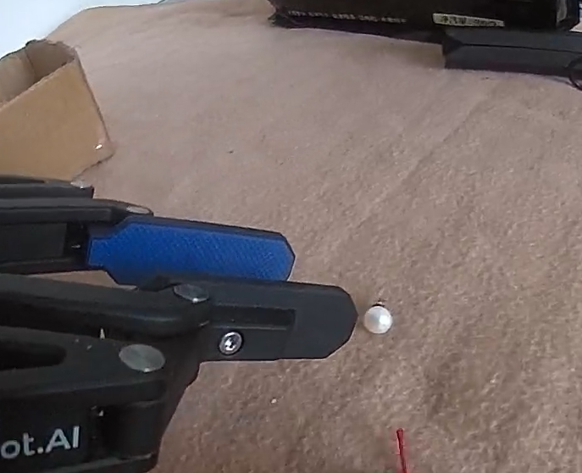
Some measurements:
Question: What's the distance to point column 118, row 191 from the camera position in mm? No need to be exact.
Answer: 257

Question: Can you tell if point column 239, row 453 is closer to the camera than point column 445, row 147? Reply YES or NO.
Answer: YES

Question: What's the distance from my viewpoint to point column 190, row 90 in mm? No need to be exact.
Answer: 336

